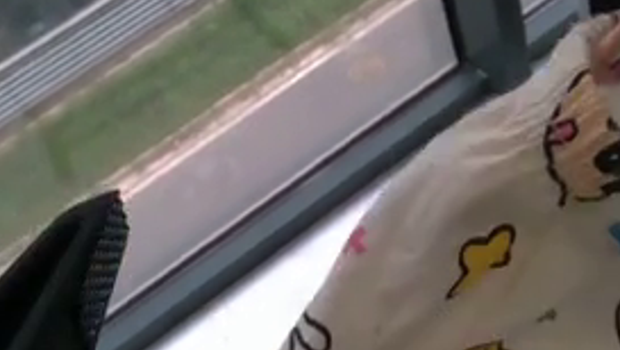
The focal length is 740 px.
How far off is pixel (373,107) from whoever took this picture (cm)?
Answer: That's 134.6 cm.
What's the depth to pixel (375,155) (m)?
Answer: I'd estimate 1.286 m.
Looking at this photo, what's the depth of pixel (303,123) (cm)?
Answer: Around 129.7 cm.
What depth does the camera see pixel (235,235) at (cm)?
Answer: Roughly 126.1 cm.
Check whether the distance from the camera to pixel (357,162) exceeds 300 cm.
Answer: no
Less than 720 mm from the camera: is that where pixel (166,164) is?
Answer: no
